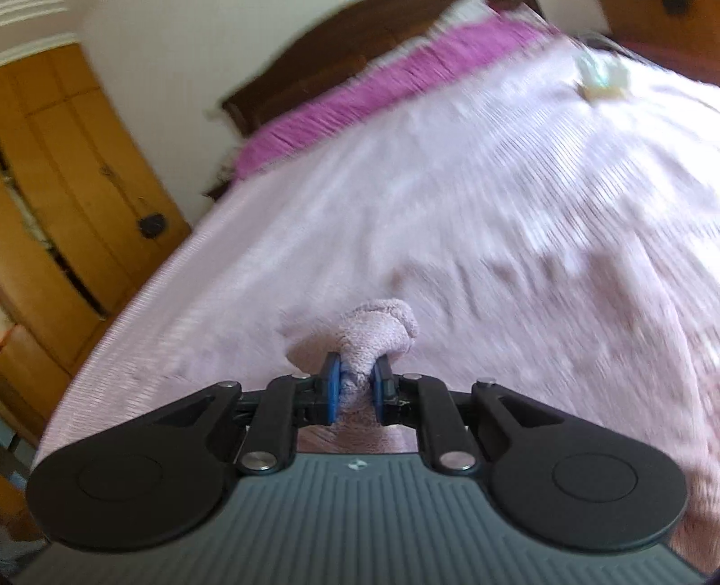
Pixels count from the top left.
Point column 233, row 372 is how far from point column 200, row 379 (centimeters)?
5.7
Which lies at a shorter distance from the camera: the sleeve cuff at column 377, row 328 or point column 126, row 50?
sleeve cuff at column 377, row 328
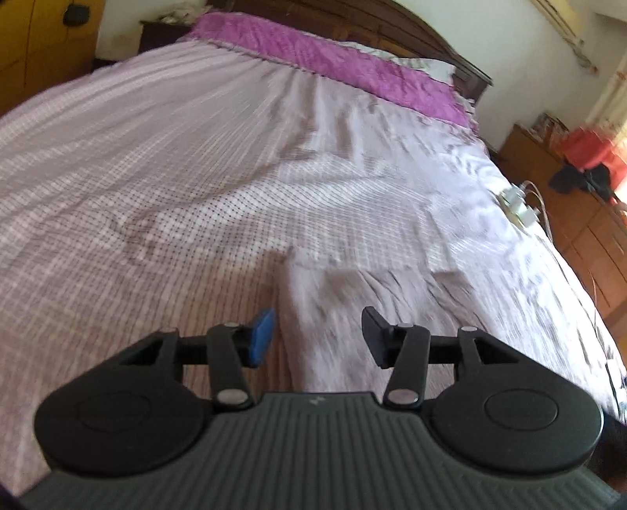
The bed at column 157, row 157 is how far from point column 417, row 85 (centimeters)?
160.2
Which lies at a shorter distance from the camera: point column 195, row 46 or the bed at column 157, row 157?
bed at column 157, row 157
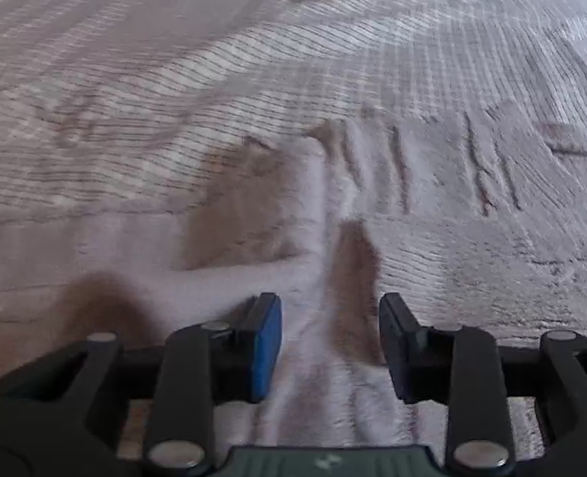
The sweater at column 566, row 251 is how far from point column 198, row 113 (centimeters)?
23.3
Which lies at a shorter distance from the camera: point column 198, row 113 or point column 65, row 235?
point column 65, row 235
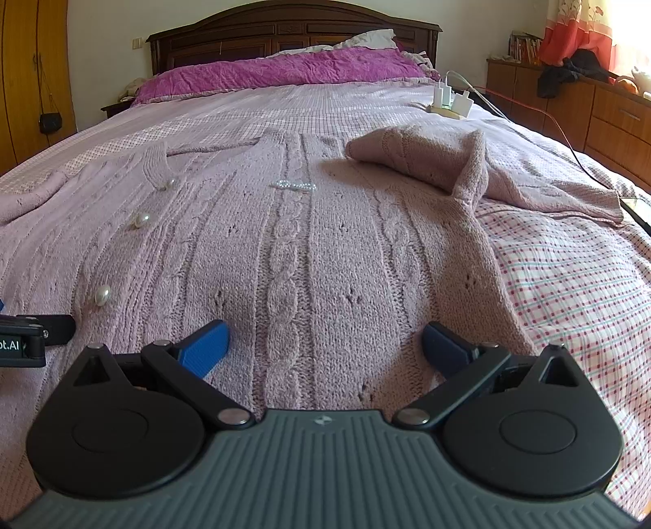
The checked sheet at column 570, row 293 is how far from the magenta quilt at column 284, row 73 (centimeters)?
162.3
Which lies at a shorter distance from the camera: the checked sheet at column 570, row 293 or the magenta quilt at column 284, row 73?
checked sheet
